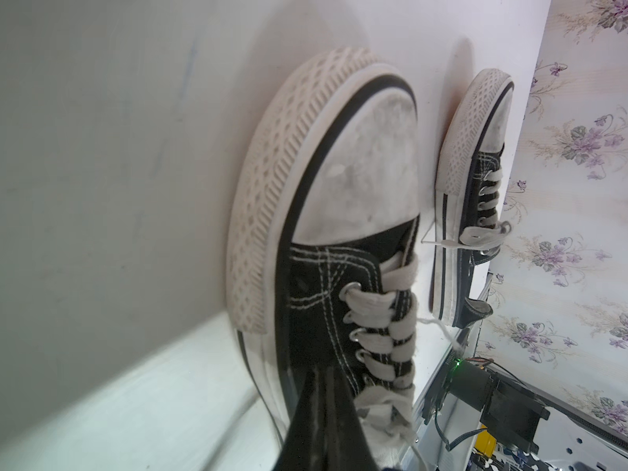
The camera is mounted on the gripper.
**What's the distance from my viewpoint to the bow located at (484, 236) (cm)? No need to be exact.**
23 cm

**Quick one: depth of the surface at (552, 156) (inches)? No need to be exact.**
21 in

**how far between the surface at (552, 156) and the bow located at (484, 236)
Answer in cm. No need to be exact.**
49 cm

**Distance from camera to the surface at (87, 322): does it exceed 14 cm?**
nope

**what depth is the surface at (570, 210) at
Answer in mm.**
540 mm

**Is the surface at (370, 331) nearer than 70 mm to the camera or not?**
nope

